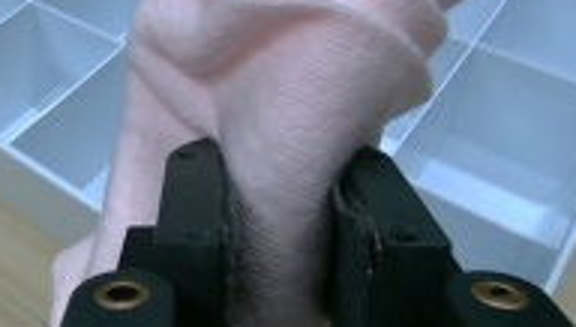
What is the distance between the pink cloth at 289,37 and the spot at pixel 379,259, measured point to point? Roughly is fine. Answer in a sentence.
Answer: It's about 0.03 meters.
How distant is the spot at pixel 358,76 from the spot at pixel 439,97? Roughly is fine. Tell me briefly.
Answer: Roughly 0.19 meters in a straight line.
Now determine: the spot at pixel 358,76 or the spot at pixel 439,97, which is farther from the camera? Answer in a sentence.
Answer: The spot at pixel 439,97 is more distant.
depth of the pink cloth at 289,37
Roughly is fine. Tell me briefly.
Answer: Looks like 0.09 meters.
